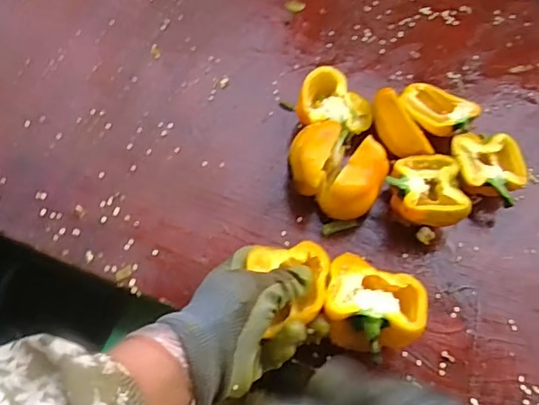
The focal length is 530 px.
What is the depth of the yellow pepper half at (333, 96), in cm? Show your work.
Opposite edges: (296, 105), (370, 105)
Real size ≈ 7.2 cm
Apparent size = 370 - 296 = 74 px
Distance from the camera = focal length * real size / apparent size = 530 * 7.2 / 74 = 51.6 cm
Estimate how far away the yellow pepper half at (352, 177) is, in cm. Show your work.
Opposite edges: (385, 151), (326, 216)
Real size ≈ 7.8 cm
Apparent size = sqrt((385 - 326)^2 + (216 - 151)^2) = 88 px
Distance from the camera = focal length * real size / apparent size = 530 * 7.8 / 88 = 47.0 cm
